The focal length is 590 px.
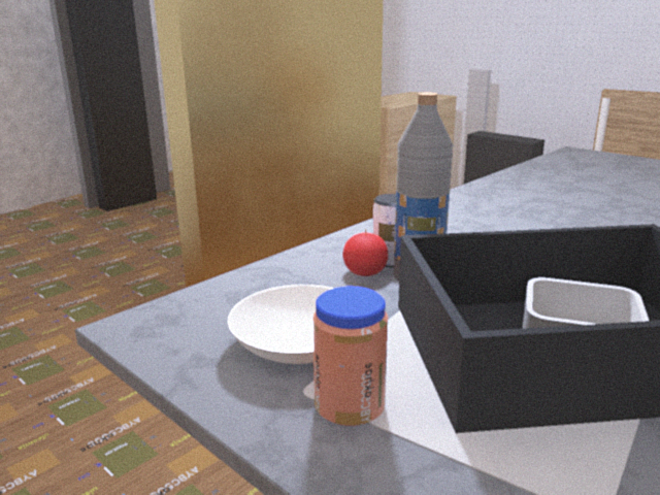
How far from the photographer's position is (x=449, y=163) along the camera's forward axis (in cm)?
93.3

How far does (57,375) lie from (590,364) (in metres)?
1.798

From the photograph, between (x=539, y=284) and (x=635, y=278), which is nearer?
(x=539, y=284)

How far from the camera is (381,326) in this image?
0.625 metres

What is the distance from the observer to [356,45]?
82.89 inches

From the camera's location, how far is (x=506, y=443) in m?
0.630

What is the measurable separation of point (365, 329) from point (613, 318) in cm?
43.2

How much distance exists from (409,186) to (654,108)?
1473mm

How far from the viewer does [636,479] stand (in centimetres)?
58.4

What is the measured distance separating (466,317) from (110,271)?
7.280 ft

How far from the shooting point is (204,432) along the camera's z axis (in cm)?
66.1

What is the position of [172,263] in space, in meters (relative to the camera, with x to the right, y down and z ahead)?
(-0.753, 0.076, 2.820)

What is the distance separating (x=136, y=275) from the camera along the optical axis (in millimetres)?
2691

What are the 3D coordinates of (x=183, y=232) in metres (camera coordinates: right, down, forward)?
(-0.471, -0.048, 1.888)

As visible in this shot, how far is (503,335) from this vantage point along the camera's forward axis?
0.606m

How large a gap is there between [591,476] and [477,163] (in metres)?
2.394

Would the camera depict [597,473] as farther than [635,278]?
No

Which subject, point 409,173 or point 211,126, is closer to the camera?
point 409,173

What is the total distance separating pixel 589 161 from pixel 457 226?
2.541ft

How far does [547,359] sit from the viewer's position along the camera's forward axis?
622mm

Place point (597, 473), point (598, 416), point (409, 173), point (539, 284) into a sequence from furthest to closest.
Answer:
point (409, 173)
point (539, 284)
point (598, 416)
point (597, 473)

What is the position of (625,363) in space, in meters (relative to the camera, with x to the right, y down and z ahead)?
(0.318, 0.125, 0.635)

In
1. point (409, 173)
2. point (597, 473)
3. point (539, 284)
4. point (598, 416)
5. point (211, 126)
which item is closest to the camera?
point (597, 473)
